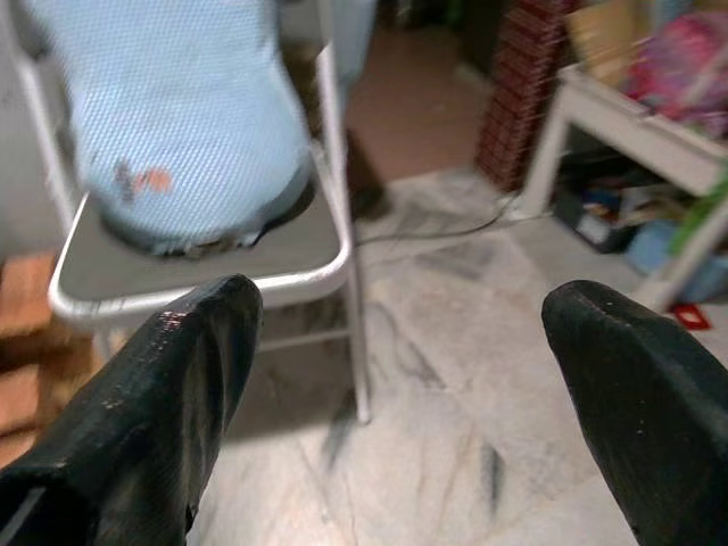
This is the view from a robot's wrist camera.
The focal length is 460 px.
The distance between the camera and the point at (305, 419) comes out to 88.4 cm.
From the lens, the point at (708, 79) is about 86.1 cm away.
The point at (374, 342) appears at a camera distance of 101.0 cm.
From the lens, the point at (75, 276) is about 60.6 cm away.
